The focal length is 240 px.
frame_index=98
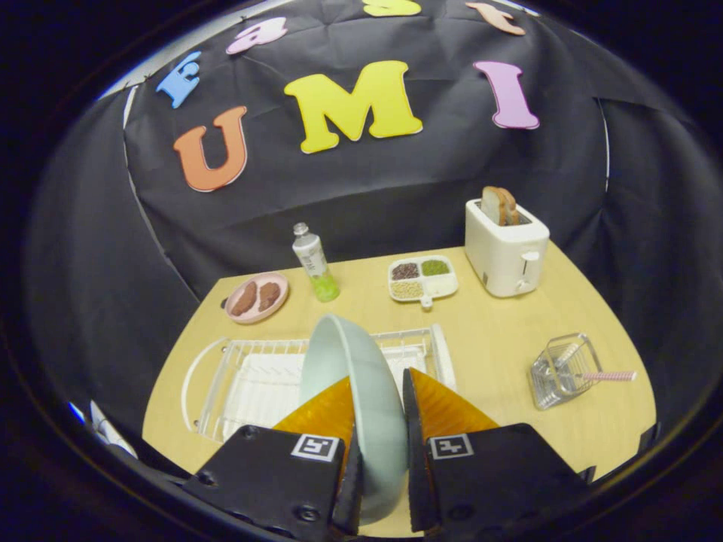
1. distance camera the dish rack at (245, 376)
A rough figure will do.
16 in.
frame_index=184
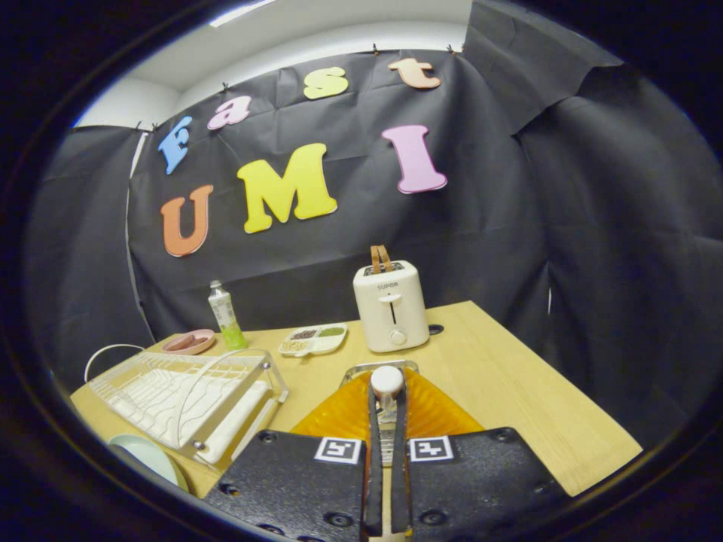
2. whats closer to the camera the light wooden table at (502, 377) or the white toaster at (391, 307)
The light wooden table.
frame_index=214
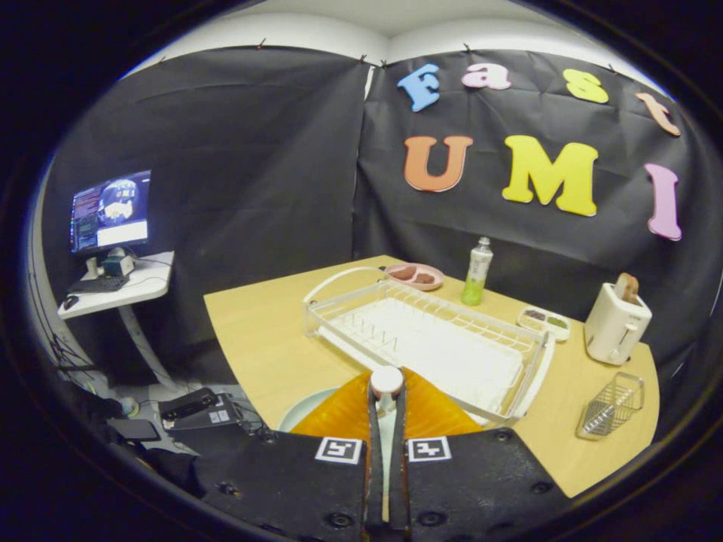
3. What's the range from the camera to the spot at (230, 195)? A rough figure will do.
31 in.
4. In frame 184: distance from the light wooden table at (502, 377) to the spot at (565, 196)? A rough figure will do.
24 in.
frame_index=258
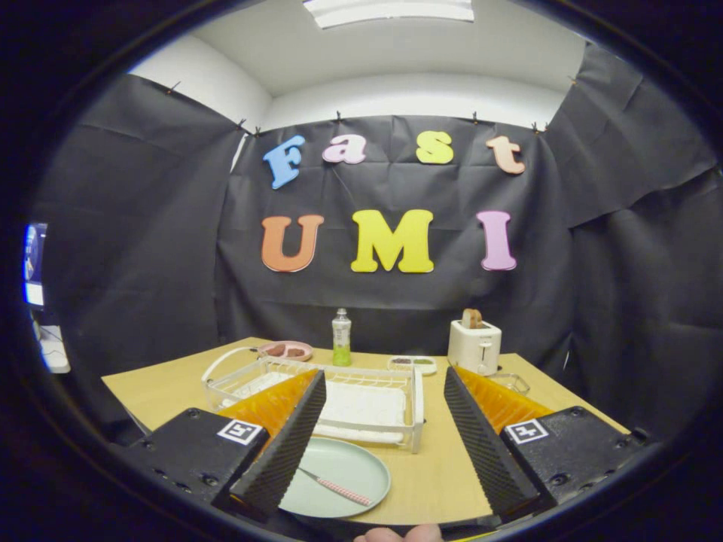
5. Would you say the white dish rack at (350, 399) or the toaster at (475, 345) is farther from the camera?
The toaster.
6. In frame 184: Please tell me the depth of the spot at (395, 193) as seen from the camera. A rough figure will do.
28 in.
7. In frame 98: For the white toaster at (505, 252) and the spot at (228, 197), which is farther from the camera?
The spot at (228, 197).
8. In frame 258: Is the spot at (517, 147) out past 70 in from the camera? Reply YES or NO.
NO.
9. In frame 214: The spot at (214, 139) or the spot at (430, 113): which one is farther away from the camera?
The spot at (430, 113).
